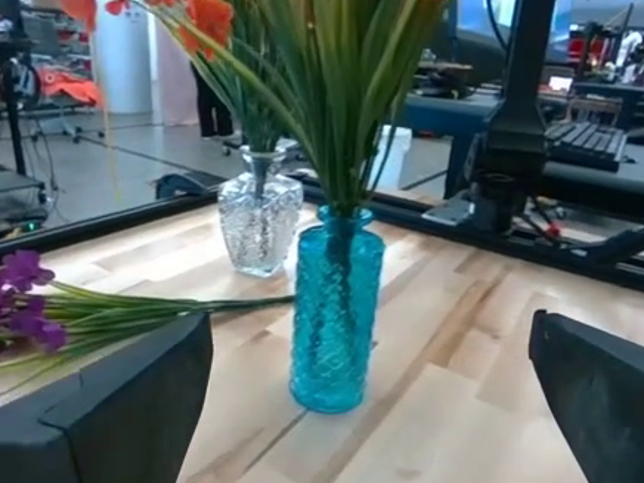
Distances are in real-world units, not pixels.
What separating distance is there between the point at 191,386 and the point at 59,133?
16.226ft

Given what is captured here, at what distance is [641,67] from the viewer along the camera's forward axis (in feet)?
11.015

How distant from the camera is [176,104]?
17.252 ft

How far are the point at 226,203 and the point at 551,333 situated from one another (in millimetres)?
401

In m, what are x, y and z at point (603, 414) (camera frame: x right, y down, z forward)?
(0.049, 0.030, 0.081)

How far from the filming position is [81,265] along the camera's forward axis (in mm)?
494

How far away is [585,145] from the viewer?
85.7 centimetres

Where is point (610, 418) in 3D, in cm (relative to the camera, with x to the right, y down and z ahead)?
(4.9, 3.0, 8.0)

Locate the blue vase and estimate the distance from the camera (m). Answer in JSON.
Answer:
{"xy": [337, 318], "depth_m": 0.297}

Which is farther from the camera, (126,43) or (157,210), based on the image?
(126,43)

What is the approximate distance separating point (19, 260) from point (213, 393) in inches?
7.34

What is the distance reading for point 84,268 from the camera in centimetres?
48.8

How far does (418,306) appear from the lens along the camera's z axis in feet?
1.516

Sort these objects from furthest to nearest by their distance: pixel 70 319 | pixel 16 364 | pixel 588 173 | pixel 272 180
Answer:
pixel 588 173 → pixel 272 180 → pixel 70 319 → pixel 16 364

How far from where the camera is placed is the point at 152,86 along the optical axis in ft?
17.009

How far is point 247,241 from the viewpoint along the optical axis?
1.572 feet

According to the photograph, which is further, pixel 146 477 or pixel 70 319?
pixel 70 319

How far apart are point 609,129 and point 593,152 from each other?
35.3cm
